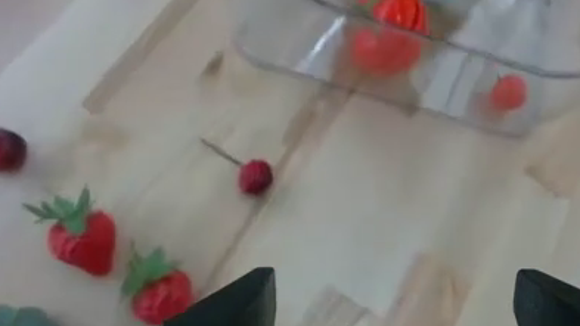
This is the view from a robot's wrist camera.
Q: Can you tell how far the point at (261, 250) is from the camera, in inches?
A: That's 11.2 in.
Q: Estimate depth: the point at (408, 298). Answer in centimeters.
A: Roughly 28.3 cm.
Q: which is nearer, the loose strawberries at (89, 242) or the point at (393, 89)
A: The loose strawberries at (89, 242) is closer.
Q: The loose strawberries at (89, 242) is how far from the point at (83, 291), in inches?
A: About 1.3 in, straight-line.
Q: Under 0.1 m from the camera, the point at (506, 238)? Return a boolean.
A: false
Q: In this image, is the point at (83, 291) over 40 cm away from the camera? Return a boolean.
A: false
